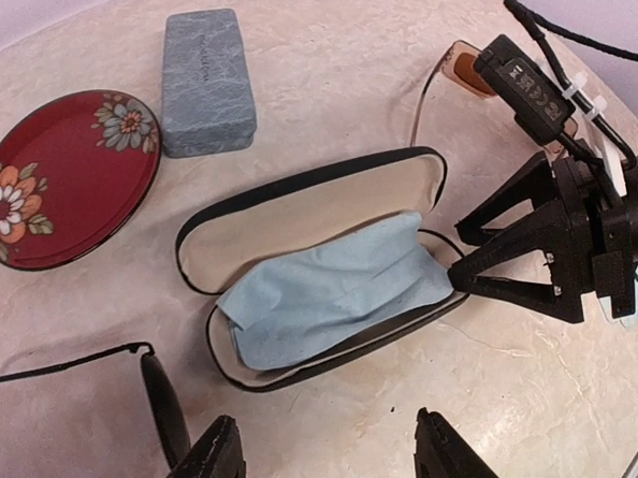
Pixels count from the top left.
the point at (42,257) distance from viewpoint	19.4 cm.
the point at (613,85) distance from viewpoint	47.1 cm.
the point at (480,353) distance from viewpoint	22.3 cm.
